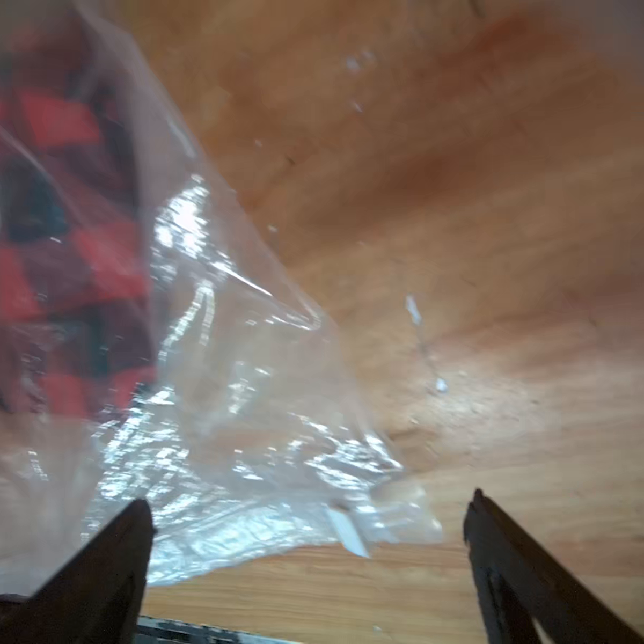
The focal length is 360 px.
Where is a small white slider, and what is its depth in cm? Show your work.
Position in the image: (347, 527)
Edge pixels: (335, 507), (358, 555)
Size in pixels = √((358 - 335)² + (555 - 507)²) = 53 px
Actual size ≈ 2.9 cm
Depth = focal length × actual size / size in pixels = 360 × 2.9 / 53 = 19.7 cm
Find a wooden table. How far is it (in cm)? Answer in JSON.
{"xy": [586, 278], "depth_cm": 13.1}
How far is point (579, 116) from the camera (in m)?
0.121
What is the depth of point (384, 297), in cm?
16.3
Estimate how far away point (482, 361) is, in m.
0.152
